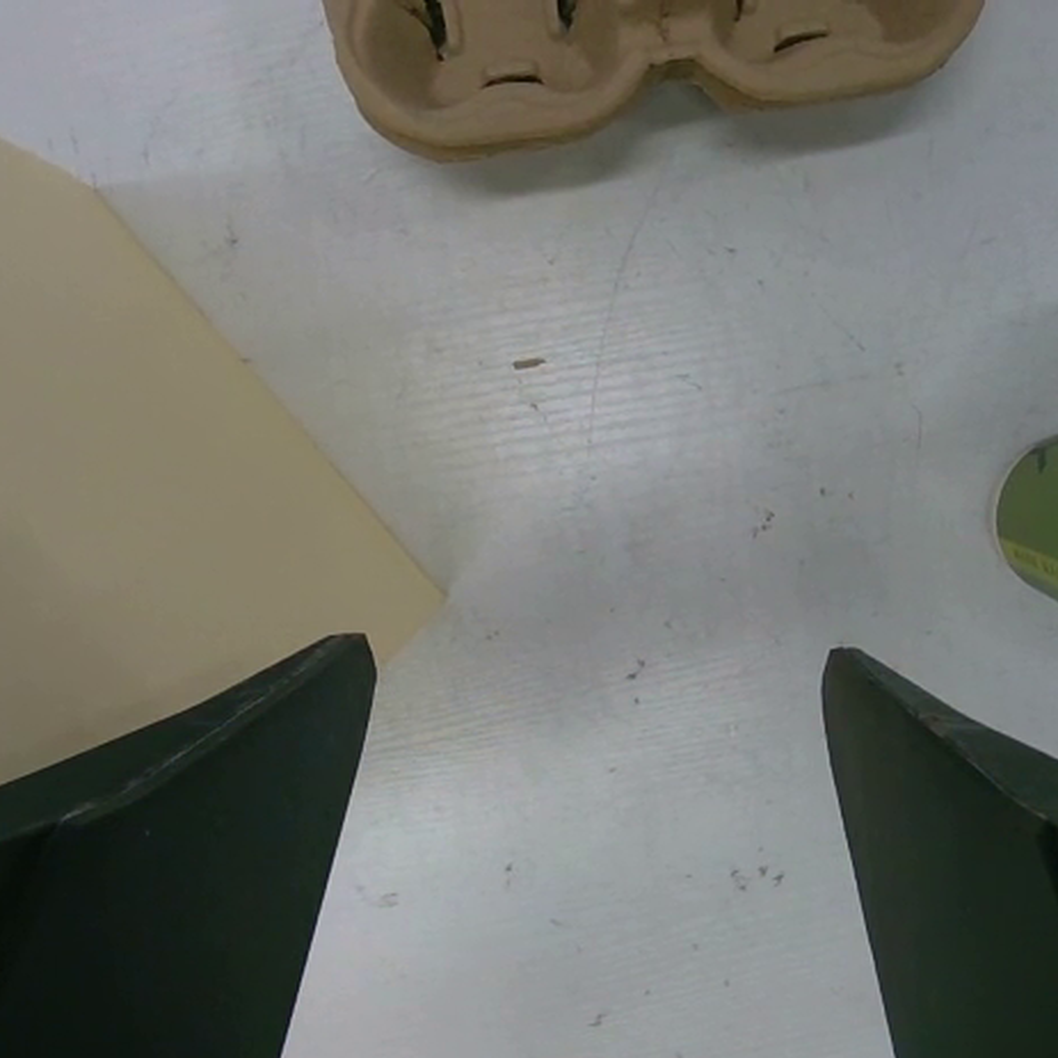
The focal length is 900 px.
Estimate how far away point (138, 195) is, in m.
0.35
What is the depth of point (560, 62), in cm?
32.1
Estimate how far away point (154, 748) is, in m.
0.10
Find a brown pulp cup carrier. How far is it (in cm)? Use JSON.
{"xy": [453, 78], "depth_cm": 32.1}
